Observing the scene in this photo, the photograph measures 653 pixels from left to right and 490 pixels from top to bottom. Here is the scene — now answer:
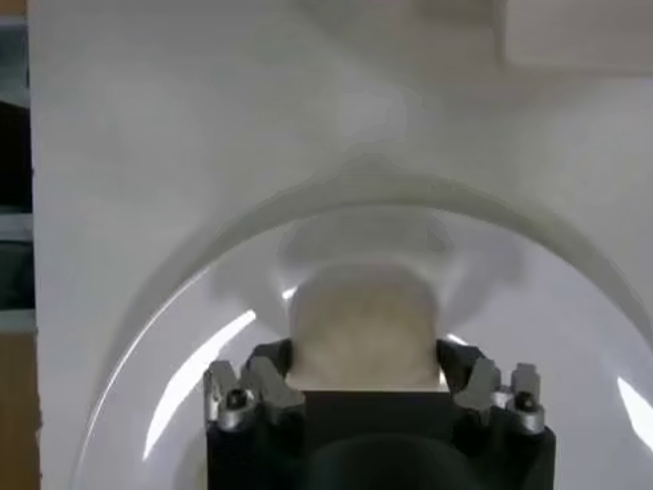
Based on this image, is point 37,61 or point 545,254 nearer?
point 545,254

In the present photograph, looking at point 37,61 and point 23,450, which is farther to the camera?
point 23,450

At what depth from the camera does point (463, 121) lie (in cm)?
24.1

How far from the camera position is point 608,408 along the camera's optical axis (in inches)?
8.79

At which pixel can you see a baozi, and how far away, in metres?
[361,320], 0.231 metres

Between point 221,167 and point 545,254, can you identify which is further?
point 221,167

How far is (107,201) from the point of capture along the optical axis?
250 mm

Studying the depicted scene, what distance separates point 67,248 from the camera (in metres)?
0.25

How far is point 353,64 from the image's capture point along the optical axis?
0.807 feet

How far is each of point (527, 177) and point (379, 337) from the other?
12.1cm

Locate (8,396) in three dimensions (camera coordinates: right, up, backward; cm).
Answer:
(-70.2, -33.4, -98.6)

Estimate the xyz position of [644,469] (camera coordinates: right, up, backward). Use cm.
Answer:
(17.1, -12.0, -22.4)

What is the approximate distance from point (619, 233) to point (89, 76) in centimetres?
31.3

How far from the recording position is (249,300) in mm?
228

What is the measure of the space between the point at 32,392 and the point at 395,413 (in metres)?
1.10

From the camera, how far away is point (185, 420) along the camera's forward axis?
0.774ft

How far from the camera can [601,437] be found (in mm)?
226

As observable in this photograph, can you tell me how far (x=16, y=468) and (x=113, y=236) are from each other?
1.05 m

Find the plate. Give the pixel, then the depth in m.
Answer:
(156, 385), 0.229 m
